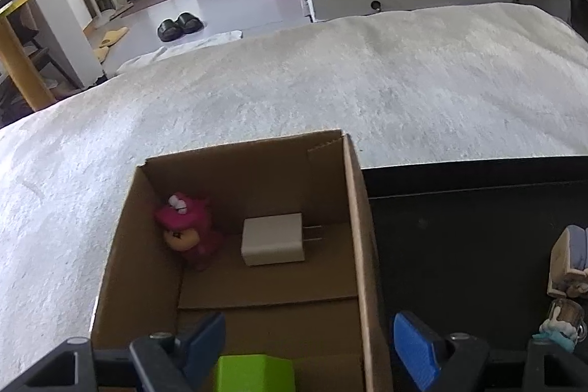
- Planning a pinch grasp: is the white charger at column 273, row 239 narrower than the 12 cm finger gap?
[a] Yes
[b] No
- a
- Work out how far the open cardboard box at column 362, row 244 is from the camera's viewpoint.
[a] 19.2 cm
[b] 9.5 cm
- a
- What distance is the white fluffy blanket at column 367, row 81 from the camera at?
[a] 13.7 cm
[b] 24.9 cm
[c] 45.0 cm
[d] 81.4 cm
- c
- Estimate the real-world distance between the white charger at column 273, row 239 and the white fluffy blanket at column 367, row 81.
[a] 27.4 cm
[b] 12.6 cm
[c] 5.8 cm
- a
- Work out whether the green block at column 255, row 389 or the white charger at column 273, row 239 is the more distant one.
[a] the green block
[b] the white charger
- b
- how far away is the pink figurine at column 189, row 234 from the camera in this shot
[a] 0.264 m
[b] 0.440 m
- a
